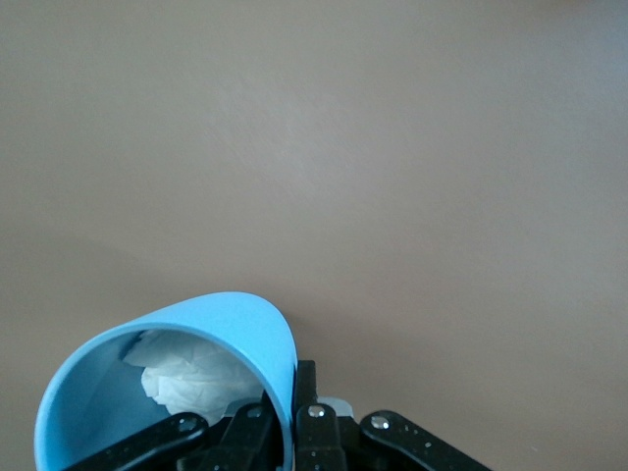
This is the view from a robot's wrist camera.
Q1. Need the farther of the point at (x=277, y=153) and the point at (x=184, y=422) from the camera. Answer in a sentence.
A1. As for the point at (x=277, y=153) and the point at (x=184, y=422), the farther away is the point at (x=277, y=153).

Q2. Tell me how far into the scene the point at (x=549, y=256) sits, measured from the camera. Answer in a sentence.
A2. From the viewpoint of this photo, the point at (x=549, y=256) is 33 cm away.

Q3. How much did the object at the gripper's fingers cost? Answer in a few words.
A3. Can't tell from the photo.

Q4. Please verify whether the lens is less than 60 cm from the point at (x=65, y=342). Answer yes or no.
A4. Yes.

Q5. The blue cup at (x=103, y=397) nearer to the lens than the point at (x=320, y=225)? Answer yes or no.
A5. Yes.

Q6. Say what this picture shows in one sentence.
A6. A black gripper holds a tilted light blue cup with crumpled white material inside, against a plain beige-grey surface.

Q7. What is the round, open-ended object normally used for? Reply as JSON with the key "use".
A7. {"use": "holding drinks"}

